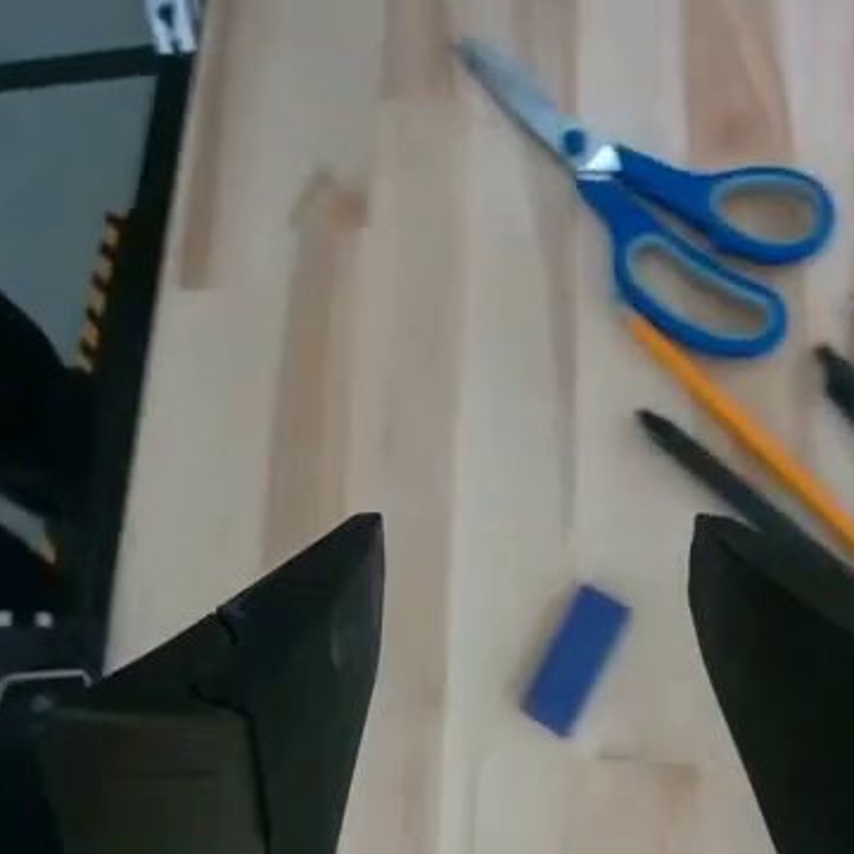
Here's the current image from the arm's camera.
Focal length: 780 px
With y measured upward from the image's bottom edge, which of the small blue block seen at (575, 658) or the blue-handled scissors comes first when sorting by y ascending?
the small blue block
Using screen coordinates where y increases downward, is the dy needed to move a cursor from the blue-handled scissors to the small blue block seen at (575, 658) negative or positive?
positive
